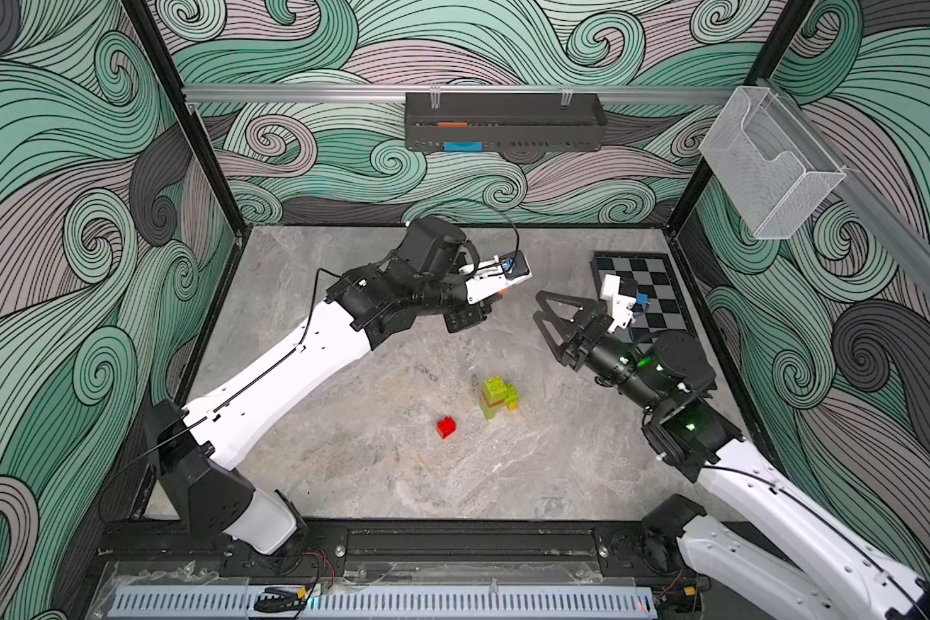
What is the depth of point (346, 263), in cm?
116.5
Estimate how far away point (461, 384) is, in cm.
94.8
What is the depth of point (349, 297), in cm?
49.6
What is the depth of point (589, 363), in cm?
62.2
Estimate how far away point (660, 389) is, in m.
0.55
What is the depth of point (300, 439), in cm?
87.3
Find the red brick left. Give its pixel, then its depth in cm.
(446, 427), 86.5 cm
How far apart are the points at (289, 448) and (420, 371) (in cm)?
29.0
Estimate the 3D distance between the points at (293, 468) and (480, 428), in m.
0.35
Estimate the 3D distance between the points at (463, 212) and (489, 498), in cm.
72.1
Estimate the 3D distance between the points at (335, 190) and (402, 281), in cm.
77.6
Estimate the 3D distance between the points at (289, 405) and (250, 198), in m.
0.89
